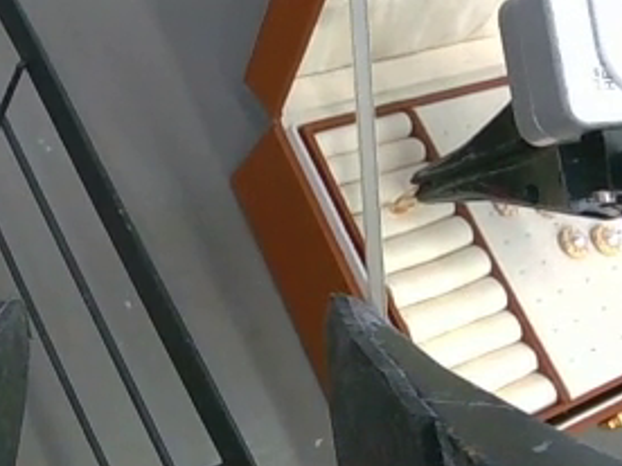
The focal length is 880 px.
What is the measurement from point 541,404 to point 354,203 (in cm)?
11.5

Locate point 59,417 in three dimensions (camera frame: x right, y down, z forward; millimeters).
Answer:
(-106, 78, 361)

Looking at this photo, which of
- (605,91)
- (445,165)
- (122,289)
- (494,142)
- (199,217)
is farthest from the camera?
(199,217)

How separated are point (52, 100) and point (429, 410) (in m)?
0.187

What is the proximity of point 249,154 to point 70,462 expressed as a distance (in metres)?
0.180

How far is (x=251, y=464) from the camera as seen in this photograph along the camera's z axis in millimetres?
229

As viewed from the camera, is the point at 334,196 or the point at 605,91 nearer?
the point at 605,91

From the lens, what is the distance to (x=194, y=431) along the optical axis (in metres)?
0.386

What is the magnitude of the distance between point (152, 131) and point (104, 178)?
19.6 cm

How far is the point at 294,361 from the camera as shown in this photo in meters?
0.420

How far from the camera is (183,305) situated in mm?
406

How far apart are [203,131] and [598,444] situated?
25.6 cm

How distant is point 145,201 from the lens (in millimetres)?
418

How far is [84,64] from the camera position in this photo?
0.433 meters

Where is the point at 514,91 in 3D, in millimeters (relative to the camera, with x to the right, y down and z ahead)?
(53, -38, 245)

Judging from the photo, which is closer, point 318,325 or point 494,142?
point 494,142

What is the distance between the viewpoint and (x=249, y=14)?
19.33 inches

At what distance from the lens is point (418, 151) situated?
0.421 m

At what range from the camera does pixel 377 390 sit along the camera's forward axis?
11.3 centimetres

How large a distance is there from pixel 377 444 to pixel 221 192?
13.09 inches

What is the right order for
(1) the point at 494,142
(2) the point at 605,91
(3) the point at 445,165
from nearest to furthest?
(2) the point at 605,91
(1) the point at 494,142
(3) the point at 445,165

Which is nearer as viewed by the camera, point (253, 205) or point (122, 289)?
point (122, 289)

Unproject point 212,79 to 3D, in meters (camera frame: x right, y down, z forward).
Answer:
(-0.052, -0.081, 0.463)
